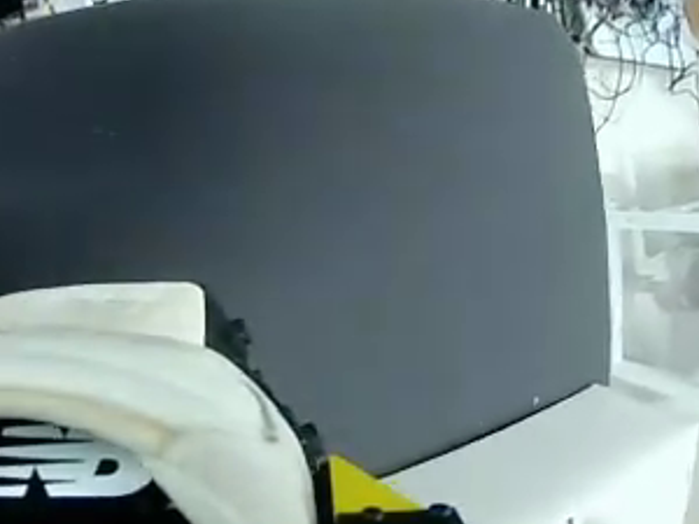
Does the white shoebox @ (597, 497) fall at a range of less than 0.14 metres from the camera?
no
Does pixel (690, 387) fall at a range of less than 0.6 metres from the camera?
no
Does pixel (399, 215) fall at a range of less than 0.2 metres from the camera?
no
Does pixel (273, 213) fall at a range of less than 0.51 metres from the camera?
yes
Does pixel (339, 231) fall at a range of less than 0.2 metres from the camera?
no
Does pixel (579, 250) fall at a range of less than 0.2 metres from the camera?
no
